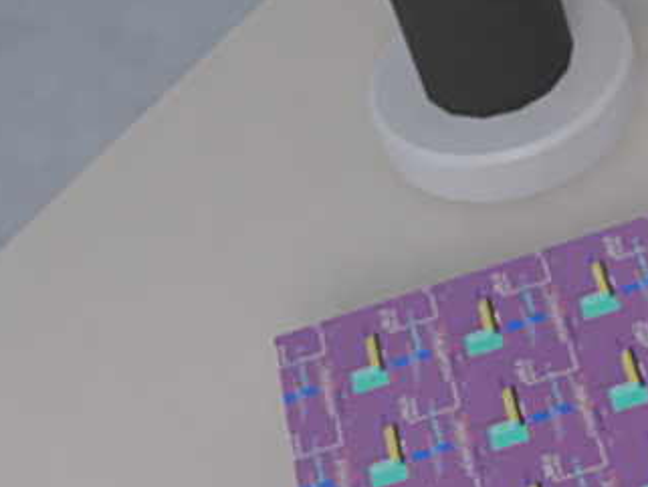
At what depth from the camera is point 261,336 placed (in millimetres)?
945

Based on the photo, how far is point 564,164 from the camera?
0.94 m

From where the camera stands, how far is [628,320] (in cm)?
80.1

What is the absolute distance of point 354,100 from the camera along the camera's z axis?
1043mm

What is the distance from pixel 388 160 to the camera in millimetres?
1002
